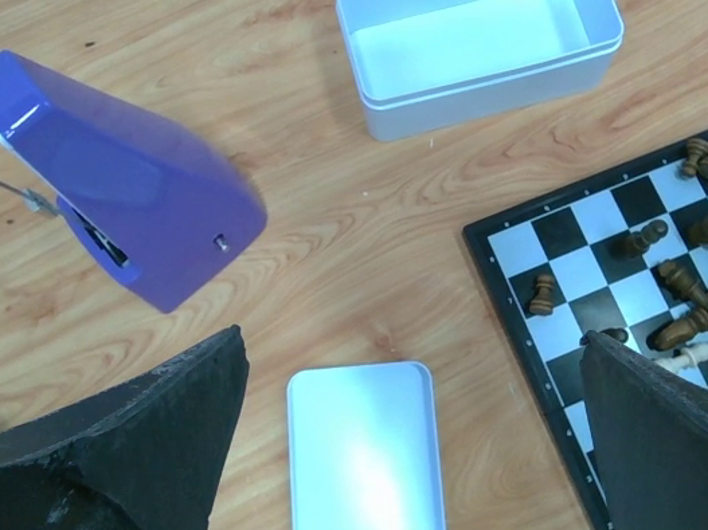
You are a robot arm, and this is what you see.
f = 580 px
Which one is closer to the lens, pixel (237,317) or pixel (140,3), in this image? Reply in plain English.
Of the two, pixel (237,317) and pixel (140,3), the one nearest the camera is pixel (237,317).

Give me the range from the camera to pixel (493,416). Reply in plain English.
By my estimate, pixel (493,416) is 39.5 cm from the camera.

depth from camera for pixel (472,132)
Reply in plain English.
By my estimate, pixel (472,132) is 44.4 cm from the camera.

How far off is pixel (296,184) from whoever took this picture? Reply in plain English.
The depth of pixel (296,184) is 45.1 cm.

